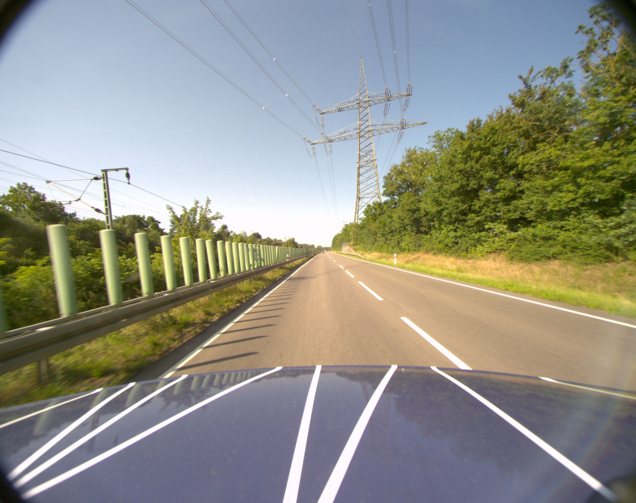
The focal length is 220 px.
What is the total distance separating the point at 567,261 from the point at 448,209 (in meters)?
8.71

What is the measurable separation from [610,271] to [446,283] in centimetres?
510

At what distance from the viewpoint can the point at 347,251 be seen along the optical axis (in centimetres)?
6410

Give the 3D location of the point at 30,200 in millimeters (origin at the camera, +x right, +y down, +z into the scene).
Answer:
(-43217, -7930, 33392)

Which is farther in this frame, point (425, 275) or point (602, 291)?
point (425, 275)

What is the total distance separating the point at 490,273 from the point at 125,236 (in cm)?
5410

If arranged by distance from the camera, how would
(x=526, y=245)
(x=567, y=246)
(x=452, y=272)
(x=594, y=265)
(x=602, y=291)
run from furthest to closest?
(x=452, y=272) > (x=526, y=245) > (x=567, y=246) > (x=594, y=265) > (x=602, y=291)

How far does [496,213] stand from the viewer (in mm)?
13784

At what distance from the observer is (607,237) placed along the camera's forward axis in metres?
8.01

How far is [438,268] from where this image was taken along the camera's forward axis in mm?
16082

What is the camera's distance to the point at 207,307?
636 centimetres

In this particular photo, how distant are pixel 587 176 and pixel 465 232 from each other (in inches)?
309

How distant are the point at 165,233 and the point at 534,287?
228 ft

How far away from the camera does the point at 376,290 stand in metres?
9.13

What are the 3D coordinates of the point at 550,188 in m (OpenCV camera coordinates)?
(10.04, -2.84, 9.67)

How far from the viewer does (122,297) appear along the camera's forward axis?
6473 mm

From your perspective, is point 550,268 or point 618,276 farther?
point 550,268

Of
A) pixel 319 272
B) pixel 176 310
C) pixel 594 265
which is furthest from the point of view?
pixel 319 272

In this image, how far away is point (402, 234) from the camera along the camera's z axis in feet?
91.9

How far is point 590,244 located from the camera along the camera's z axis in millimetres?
8424

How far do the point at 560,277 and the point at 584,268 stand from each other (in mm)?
870

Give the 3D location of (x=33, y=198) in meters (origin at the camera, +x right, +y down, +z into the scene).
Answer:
(-42.30, -8.12, 33.02)

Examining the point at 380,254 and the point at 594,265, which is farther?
the point at 380,254
